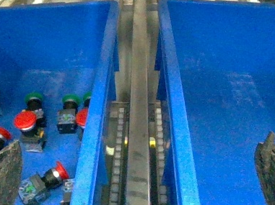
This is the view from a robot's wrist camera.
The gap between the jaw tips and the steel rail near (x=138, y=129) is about 16.6 inches.
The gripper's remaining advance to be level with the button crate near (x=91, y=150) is 6.2 inches.
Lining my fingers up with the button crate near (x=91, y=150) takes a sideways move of 1.2 inches to the left.
